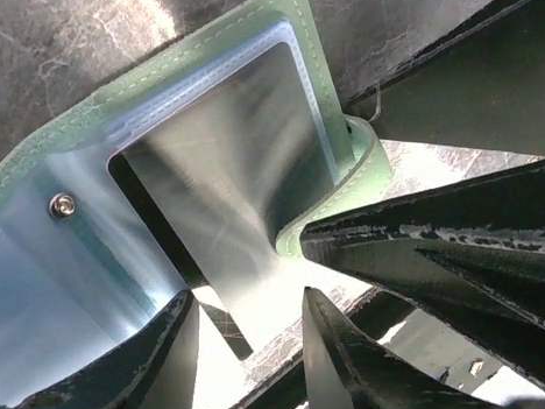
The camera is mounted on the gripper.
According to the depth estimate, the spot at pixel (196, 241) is 5.4 inches from the camera.
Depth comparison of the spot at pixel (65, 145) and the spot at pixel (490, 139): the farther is the spot at pixel (490, 139).
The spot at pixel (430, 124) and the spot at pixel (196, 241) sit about 2.9 inches from each other.
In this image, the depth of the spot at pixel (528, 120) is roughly 5.1 inches.
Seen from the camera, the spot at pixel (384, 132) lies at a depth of 6.0 inches.
